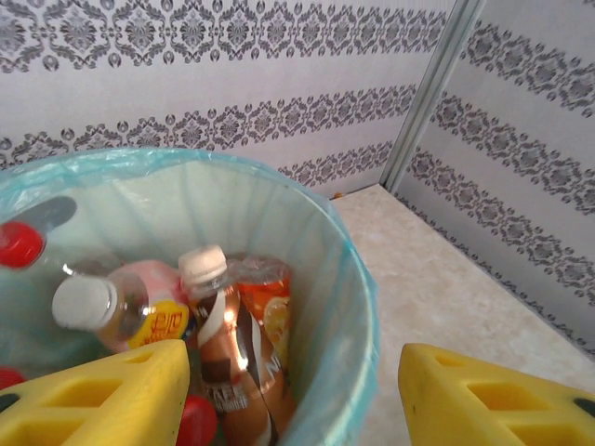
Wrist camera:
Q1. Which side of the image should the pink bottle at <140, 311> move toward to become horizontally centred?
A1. right

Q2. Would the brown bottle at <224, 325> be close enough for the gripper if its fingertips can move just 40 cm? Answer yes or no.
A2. yes

